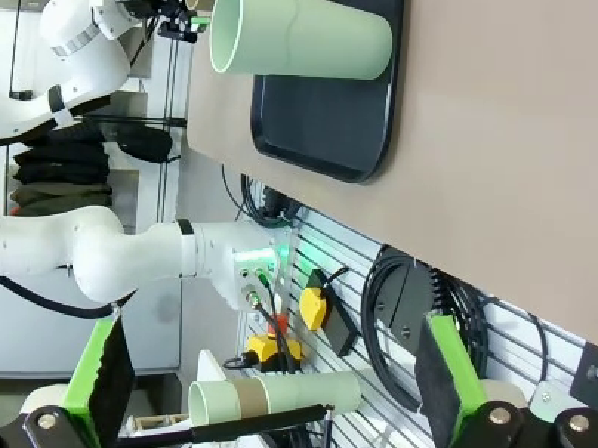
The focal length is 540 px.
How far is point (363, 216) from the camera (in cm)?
53.7
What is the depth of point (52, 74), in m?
4.04
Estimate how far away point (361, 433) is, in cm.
76.6
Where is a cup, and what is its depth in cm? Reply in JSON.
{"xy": [268, 28], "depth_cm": 43.3}
